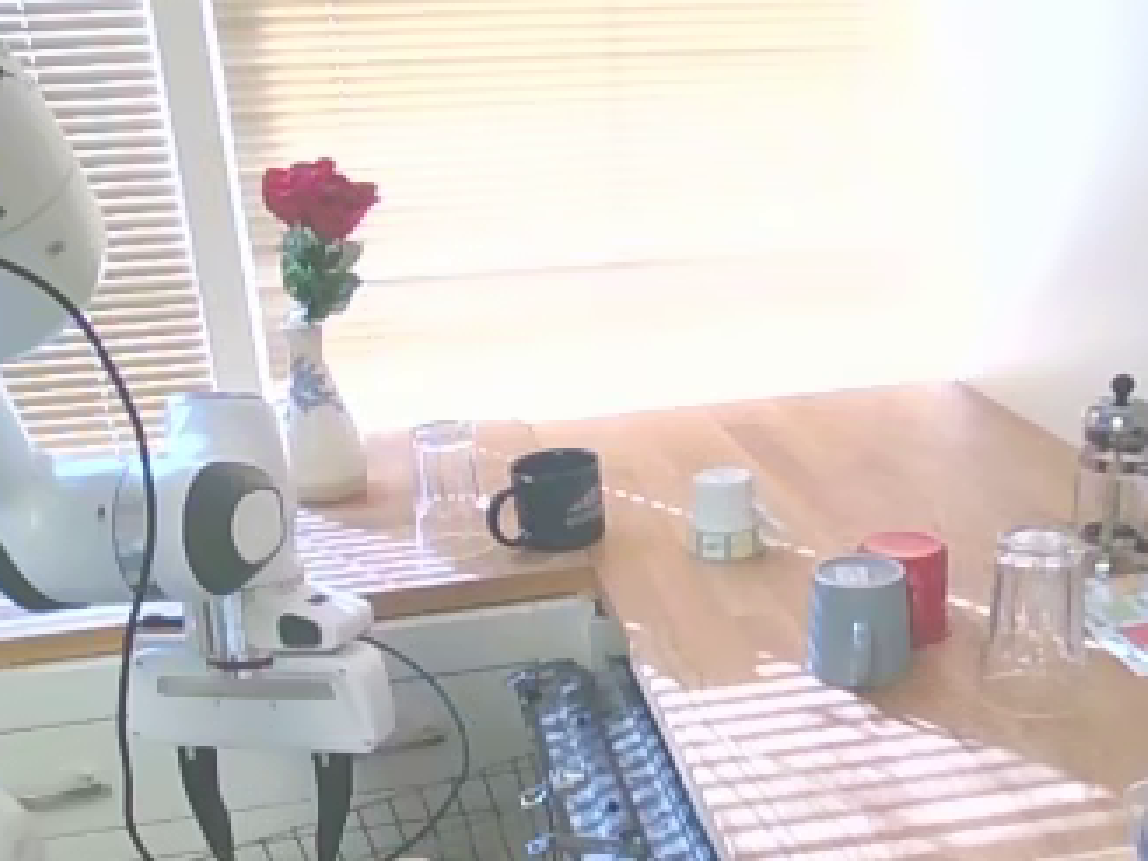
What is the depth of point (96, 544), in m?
0.84
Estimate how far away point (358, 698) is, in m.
0.96
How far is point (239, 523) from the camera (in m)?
0.86
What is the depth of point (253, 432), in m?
0.93
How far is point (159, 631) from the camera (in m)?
1.00
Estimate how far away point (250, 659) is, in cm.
96.6
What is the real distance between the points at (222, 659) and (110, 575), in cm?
13.4
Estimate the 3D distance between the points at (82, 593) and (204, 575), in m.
0.09
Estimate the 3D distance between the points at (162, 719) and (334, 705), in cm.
14.0
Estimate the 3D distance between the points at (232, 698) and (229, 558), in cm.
16.8
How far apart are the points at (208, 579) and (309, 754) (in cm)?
18.9
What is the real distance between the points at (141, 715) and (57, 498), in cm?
21.8
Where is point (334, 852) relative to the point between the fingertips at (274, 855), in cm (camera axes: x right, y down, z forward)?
4.8, -0.5, -1.1
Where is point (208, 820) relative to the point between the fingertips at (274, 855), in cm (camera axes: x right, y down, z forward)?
-4.8, -2.8, -0.7
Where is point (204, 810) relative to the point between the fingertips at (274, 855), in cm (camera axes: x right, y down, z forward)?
-5.0, -3.6, -0.9
